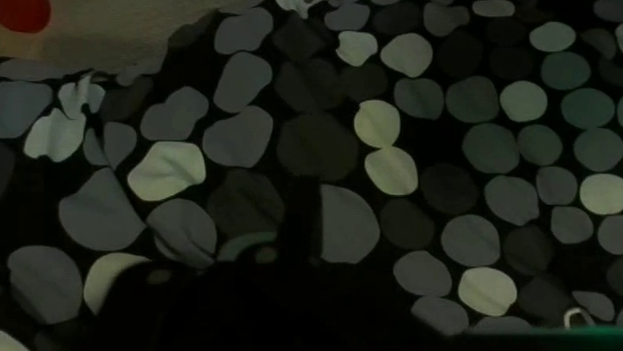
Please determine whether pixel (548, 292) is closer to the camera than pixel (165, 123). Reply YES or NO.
YES
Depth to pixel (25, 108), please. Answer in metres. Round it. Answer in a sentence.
In camera coordinates, pixel (25, 108) has a depth of 0.80 m.
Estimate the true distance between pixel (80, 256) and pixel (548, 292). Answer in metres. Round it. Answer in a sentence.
In the real scene, pixel (80, 256) and pixel (548, 292) are separated by 0.48 m, point to point.
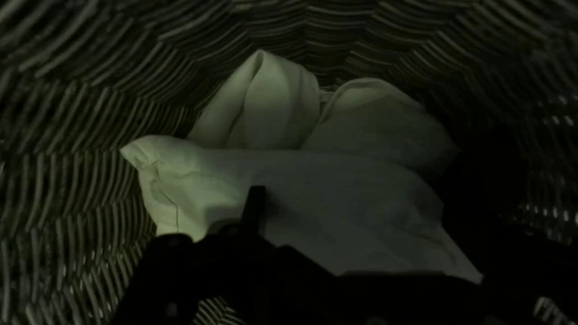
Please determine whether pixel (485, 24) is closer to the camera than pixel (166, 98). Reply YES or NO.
YES
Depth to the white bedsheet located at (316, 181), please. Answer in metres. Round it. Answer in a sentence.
In camera coordinates, the white bedsheet located at (316, 181) has a depth of 0.16 m.
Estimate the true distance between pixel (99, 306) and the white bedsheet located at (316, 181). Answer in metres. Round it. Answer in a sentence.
In the real scene, pixel (99, 306) and the white bedsheet located at (316, 181) are separated by 0.13 m, point to point.
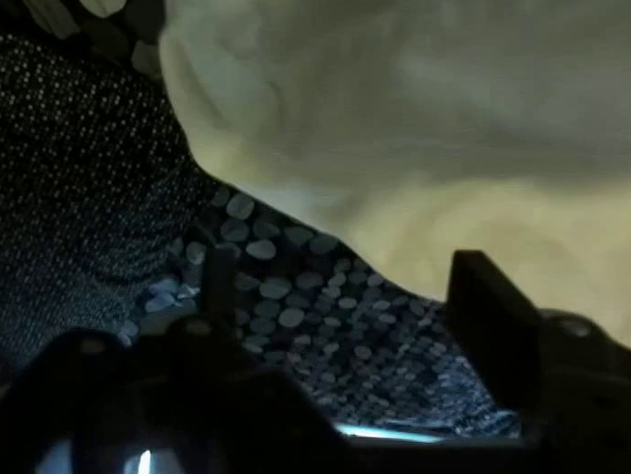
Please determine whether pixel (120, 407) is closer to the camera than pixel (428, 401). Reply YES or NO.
YES
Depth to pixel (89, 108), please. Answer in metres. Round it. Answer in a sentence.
In camera coordinates, pixel (89, 108) has a depth of 0.67 m.
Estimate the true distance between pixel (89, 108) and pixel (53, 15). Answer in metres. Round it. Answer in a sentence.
In the real scene, pixel (89, 108) and pixel (53, 15) are separated by 0.11 m, point to point.
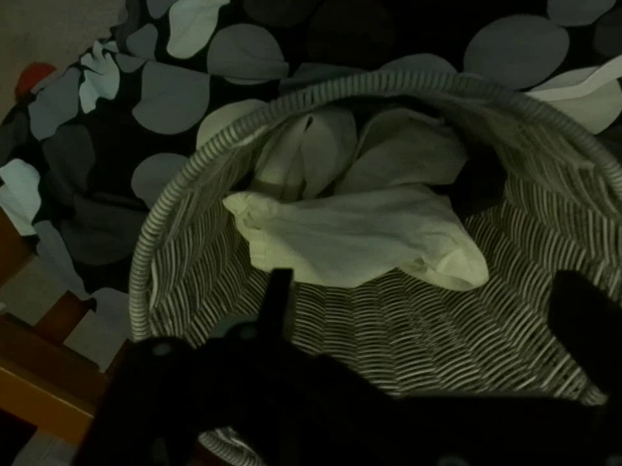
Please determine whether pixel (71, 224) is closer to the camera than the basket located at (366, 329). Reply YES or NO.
NO
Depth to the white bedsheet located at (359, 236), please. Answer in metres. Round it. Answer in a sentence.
In camera coordinates, the white bedsheet located at (359, 236) has a depth of 0.34 m.
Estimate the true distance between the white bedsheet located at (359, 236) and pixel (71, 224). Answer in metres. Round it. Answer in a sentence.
In the real scene, the white bedsheet located at (359, 236) and pixel (71, 224) are separated by 0.42 m, point to point.
